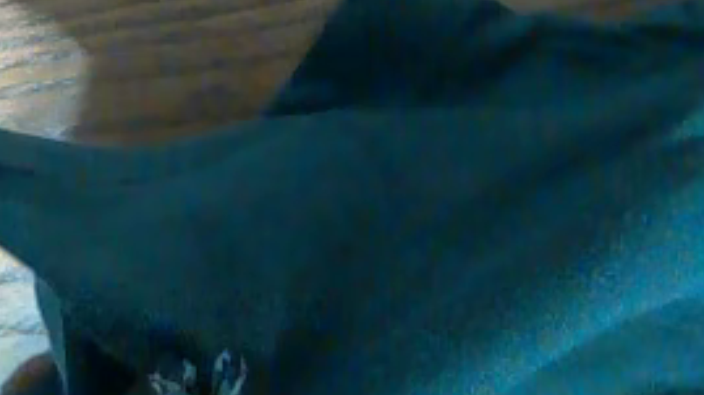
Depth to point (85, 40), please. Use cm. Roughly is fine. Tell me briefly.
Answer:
The distance from the camera to point (85, 40) is 18 cm.
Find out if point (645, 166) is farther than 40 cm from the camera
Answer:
no
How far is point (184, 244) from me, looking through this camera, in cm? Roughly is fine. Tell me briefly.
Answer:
From where the picture was taken, point (184, 244) is about 17 cm away.
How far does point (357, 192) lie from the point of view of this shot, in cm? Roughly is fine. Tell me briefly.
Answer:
The range from the camera to point (357, 192) is 18 cm.
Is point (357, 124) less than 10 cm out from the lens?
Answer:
no
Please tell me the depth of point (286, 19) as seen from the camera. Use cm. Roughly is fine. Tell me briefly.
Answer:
Relative to the camera, point (286, 19) sits at a depth of 18 cm.
